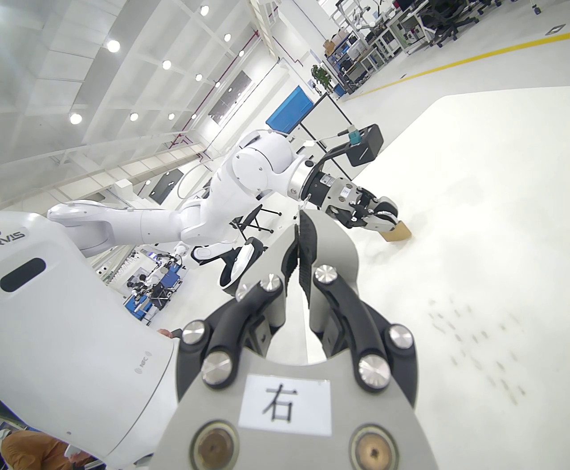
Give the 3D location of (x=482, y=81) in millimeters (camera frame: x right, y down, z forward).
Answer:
(1645, -1273, 1767)

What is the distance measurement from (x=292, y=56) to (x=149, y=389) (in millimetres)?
6837

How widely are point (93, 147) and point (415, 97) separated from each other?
5.37m

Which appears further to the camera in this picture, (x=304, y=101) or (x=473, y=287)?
(x=304, y=101)

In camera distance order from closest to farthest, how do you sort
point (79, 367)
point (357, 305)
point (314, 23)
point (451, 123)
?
point (357, 305)
point (79, 367)
point (451, 123)
point (314, 23)

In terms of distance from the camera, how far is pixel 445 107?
51.3 cm

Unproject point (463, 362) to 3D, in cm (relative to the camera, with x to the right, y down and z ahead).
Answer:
(16.1, 12.9, 19.5)

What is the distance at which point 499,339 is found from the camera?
7.26 inches

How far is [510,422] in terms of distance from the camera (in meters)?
0.14

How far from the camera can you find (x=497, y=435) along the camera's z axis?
14.5 cm

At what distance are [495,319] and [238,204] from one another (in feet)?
1.31

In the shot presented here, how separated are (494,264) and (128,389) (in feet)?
1.78

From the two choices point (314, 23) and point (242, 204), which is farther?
point (314, 23)

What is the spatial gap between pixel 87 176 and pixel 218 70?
402.6 cm

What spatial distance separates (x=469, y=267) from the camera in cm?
24.8

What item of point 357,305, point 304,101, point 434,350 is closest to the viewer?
point 357,305

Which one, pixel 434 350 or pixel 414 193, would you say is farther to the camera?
pixel 414 193

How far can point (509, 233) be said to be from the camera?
235 mm

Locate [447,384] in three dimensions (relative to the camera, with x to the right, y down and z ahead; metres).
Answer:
(0.145, 0.150, 0.193)

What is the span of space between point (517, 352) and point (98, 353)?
535 mm

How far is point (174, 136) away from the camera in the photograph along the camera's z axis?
5.57 metres

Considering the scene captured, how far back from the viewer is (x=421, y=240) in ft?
1.07

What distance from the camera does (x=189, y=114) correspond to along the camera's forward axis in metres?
5.54
